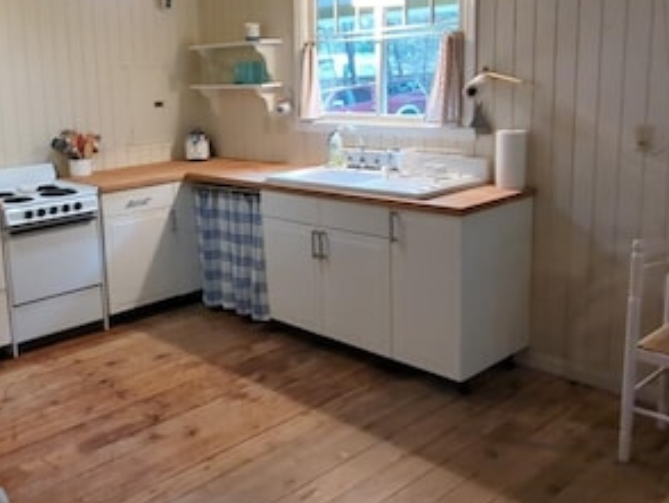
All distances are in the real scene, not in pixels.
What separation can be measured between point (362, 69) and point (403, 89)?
11.8 inches

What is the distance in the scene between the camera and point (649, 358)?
274 centimetres

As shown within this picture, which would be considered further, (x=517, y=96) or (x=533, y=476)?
(x=517, y=96)

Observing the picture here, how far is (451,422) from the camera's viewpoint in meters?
3.12

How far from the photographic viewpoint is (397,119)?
3891mm

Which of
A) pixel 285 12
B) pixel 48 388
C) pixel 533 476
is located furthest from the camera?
pixel 285 12

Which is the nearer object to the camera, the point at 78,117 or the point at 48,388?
the point at 48,388

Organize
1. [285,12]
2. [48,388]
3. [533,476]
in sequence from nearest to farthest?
1. [533,476]
2. [48,388]
3. [285,12]

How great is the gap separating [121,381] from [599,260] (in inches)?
89.9

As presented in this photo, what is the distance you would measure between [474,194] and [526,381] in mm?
914

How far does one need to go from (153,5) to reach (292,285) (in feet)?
7.27

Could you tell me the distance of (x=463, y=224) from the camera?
309 centimetres

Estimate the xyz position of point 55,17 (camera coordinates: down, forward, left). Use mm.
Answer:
(-1452, 4030, 1726)

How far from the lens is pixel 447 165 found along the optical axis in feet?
12.1

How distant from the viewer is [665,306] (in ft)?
10.0

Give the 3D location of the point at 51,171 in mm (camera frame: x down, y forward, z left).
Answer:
(-492, 4105, 1759)

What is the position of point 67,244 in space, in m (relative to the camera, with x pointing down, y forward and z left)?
(-0.04, 3.72, 1.49)

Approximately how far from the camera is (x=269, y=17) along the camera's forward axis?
4.34 meters

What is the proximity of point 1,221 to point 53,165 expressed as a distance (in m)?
0.85

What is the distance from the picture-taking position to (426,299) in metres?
3.26

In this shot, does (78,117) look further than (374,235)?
Yes

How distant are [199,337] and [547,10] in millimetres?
2424

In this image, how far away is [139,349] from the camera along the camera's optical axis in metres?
3.76
